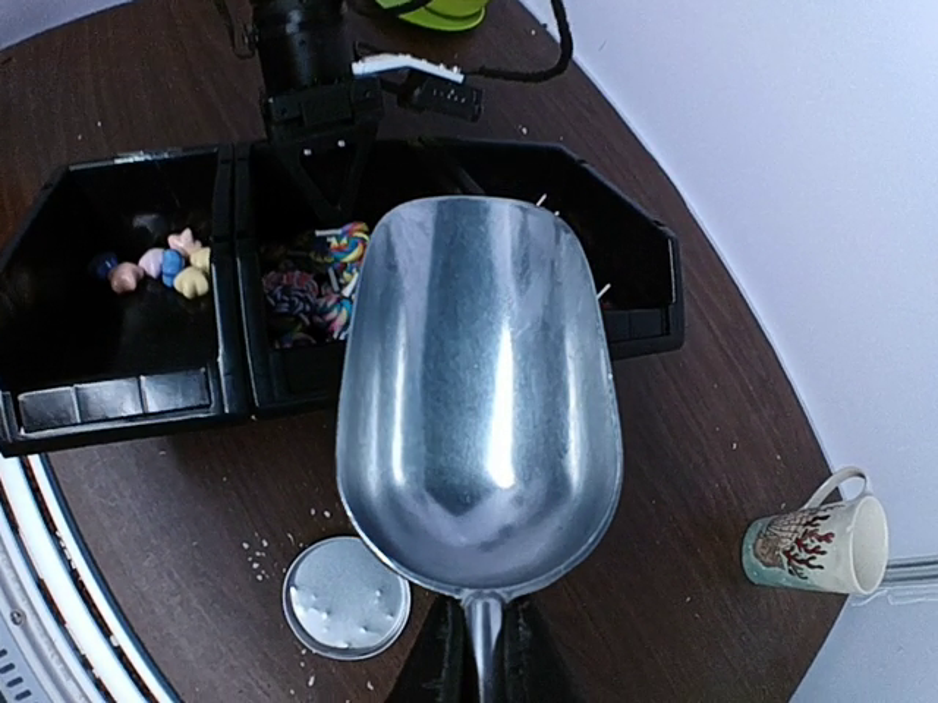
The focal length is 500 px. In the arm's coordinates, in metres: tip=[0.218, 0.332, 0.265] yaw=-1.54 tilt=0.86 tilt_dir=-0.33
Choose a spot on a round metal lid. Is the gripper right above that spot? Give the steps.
Round metal lid: pixel (346, 604)
Where the gripper would land: (345, 556)
Offset right in the picture ≈ 0.001 m
Offset up in the picture ≈ -0.034 m
Picture right, in the arm's axes = (cos(yaw), sin(yaw)) = (cos(-1.54), sin(-1.54)) = (0.031, -1.000)
Picture up, in the arm's axes = (-sin(yaw), cos(yaw)) = (1.000, 0.031)
Move = offset right × picture right + offset up × picture up = 0.001 × (0.031, -1.000) + (-0.034) × (1.000, 0.031) = (-0.034, -0.002) m
Target = tip + move = (0.218, 0.332) + (-0.034, -0.002) = (0.184, 0.330) m
Length of the move = √((-0.034)² + (-0.002)²) = 0.034 m
Lined up (within 0.02 m)? 0.034 ≥ 0.02, so no
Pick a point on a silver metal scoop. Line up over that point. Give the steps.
Silver metal scoop: pixel (479, 450)
Where the gripper would land: (345, 556)
Offset right in the picture ≈ -0.001 m
Offset up in the picture ≈ 0.035 m
Picture right, in the arm's axes = (cos(yaw), sin(yaw)) = (cos(-1.54), sin(-1.54)) = (0.031, -1.000)
Picture up, in the arm's axes = (-sin(yaw), cos(yaw)) = (1.000, 0.031)
Move = offset right × picture right + offset up × picture up = -0.001 × (0.031, -1.000) + 0.035 × (1.000, 0.031) = (0.035, 0.002) m
Target = tip + move = (0.218, 0.332) + (0.035, 0.002) = (0.253, 0.334) m
Length of the move = √(0.035² + 0.002²) = 0.035 m
Lined up before moving (within 0.02 m)? 0.035 ≥ 0.02, so no
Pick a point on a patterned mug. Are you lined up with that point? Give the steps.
Patterned mug: pixel (828, 548)
Where the gripper would land: (345, 556)
Offset right in the picture ≈ 0.389 m
Offset up in the picture ≈ -0.029 m
Picture right, in the arm's axes = (cos(yaw), sin(yaw)) = (cos(-1.54), sin(-1.54)) = (0.031, -1.000)
Picture up, in the arm's axes = (-sin(yaw), cos(yaw)) = (1.000, 0.031)
Move = offset right × picture right + offset up × picture up = 0.389 × (0.031, -1.000) + (-0.029) × (1.000, 0.031) = (-0.017, -0.390) m
Target = tip + move = (0.218, 0.332) + (-0.017, -0.390) = (0.201, -0.058) m
Length of the move = √((-0.017)² + (-0.390)²) = 0.390 m
Lined up (within 0.02 m)? 0.390 ≥ 0.02, so no
